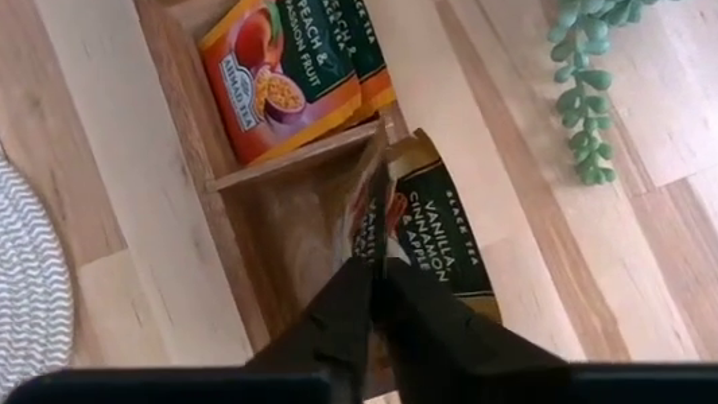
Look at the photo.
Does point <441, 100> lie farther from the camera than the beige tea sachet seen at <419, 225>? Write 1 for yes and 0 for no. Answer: 1
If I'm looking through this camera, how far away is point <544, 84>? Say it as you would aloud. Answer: twenty centimetres
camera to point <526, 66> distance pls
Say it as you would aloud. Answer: twenty centimetres
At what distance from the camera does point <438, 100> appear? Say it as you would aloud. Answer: twenty centimetres
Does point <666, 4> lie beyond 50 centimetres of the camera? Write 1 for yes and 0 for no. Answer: 0
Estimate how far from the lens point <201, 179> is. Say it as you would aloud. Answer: fifteen centimetres
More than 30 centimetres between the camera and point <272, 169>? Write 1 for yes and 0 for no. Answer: 0
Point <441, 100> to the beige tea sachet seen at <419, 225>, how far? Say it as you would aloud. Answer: nine centimetres
